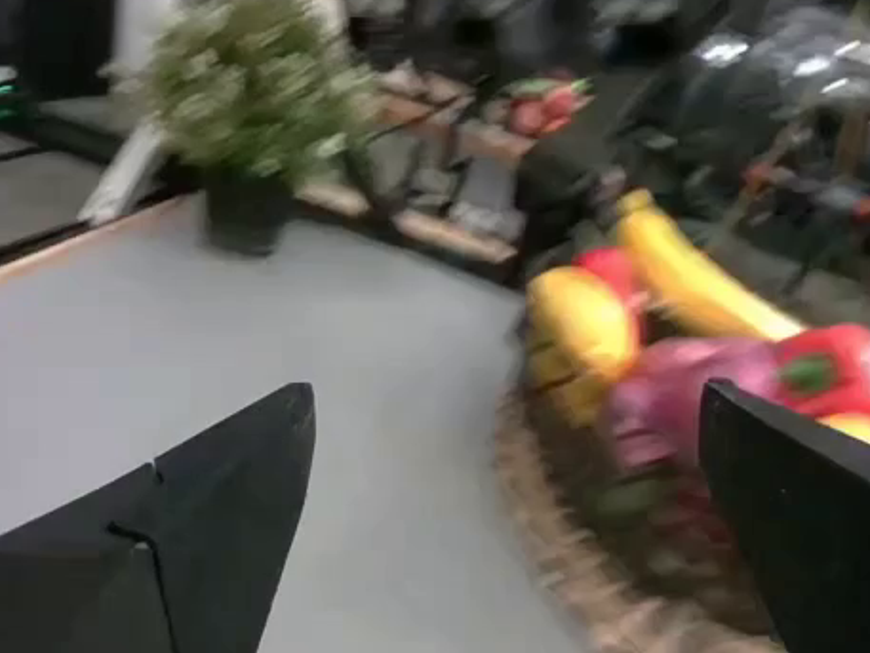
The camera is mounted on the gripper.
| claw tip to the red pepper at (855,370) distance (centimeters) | 28.9 |
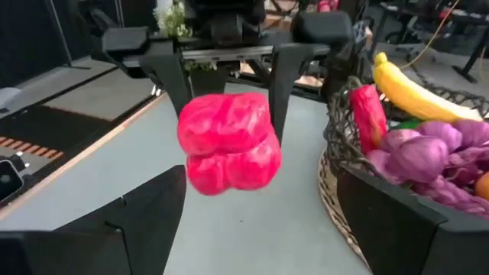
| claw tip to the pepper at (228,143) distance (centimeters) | 3.6 |
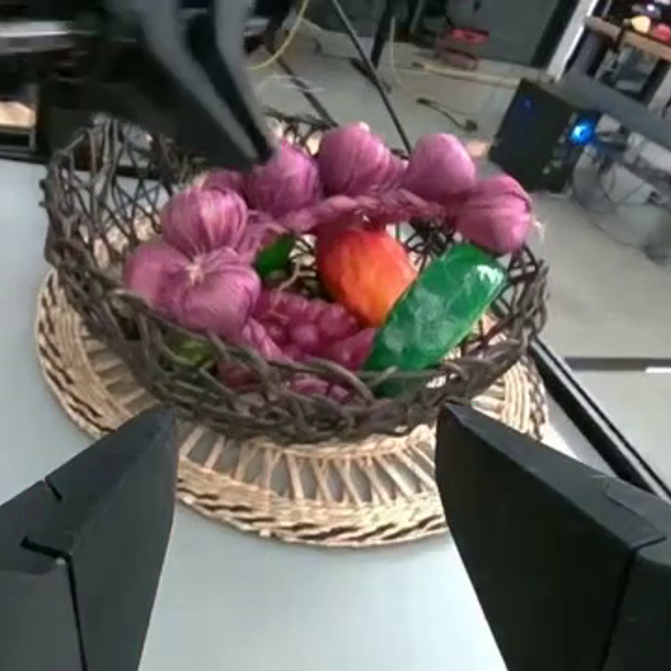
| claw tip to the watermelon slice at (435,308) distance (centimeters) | 22.4 |
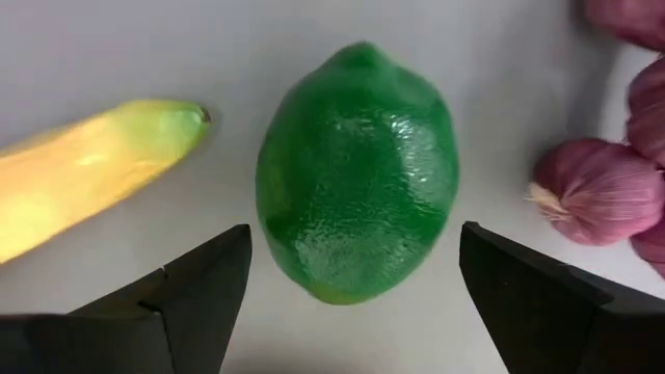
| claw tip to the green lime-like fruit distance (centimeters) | 2.9 |
